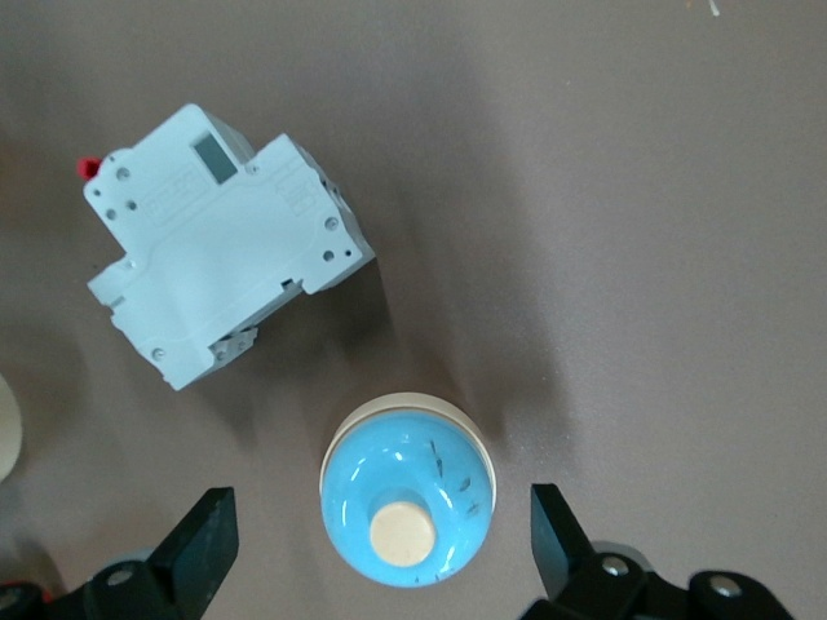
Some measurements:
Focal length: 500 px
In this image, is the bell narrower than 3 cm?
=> No.
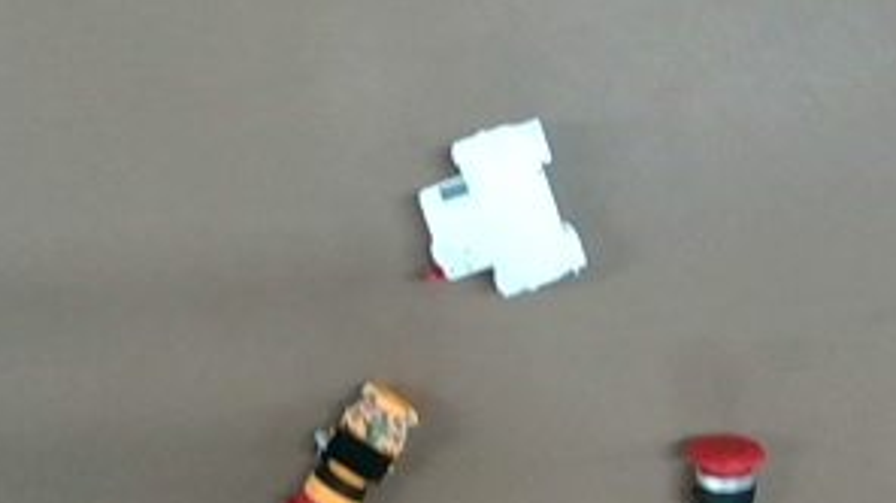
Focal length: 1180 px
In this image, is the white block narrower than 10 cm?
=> Yes.
